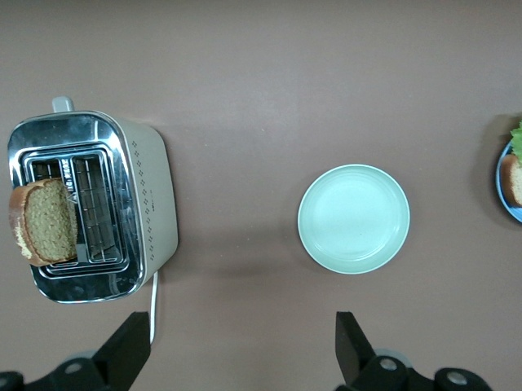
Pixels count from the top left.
The TCP, moving up or down in the tool frame to center on the bread slice @ (42, 216), needs to go 0.9 inches up.
To grasp the toaster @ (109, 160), the jaws have to slide left.
The pale green plate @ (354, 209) lies to the gripper's right.
